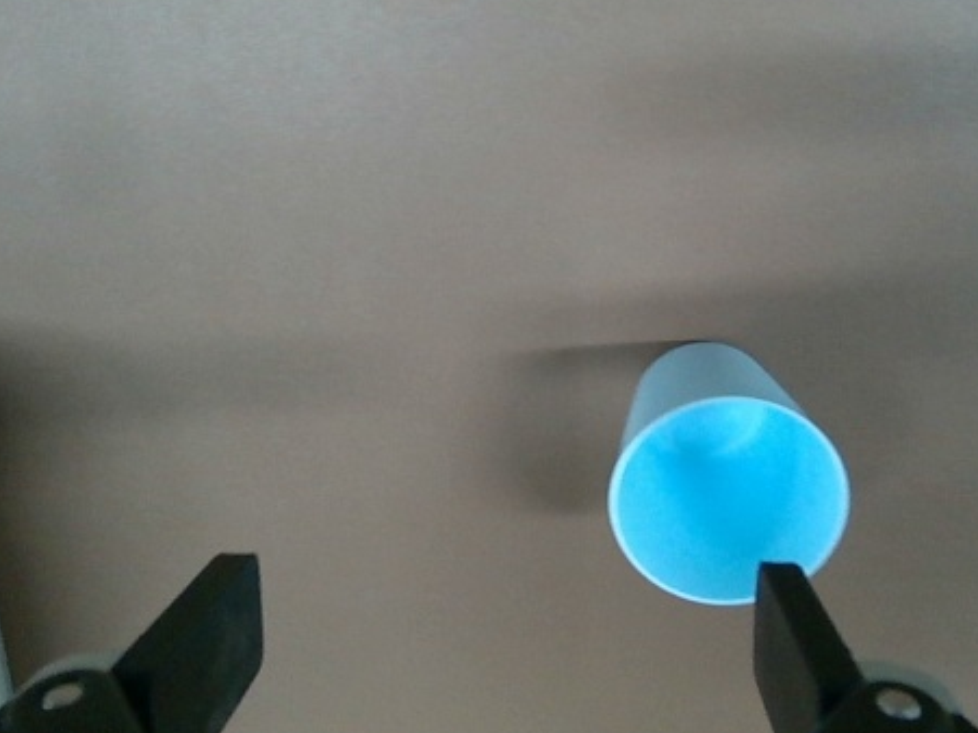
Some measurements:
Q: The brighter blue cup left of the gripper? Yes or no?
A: no
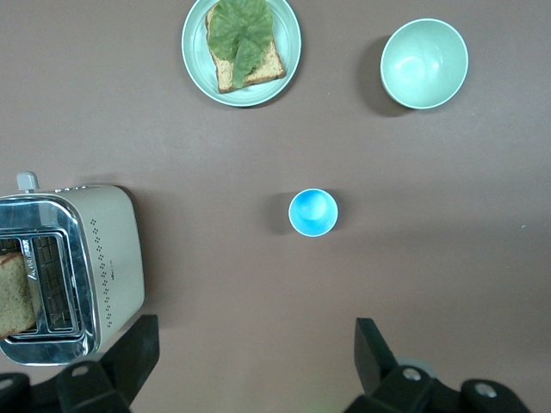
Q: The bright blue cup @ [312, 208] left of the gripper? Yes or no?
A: no
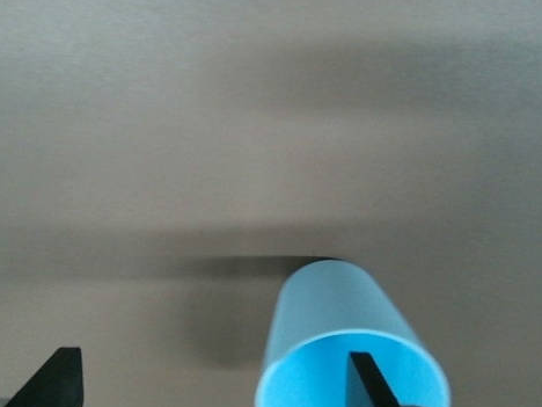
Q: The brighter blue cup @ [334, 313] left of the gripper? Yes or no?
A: no
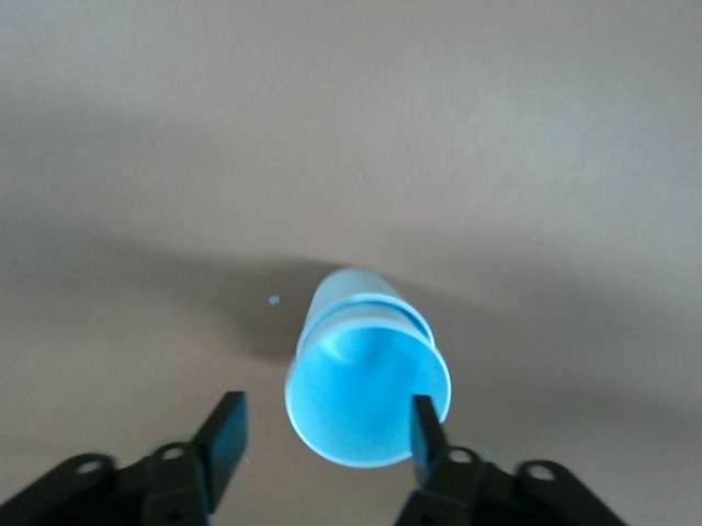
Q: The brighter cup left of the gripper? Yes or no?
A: no
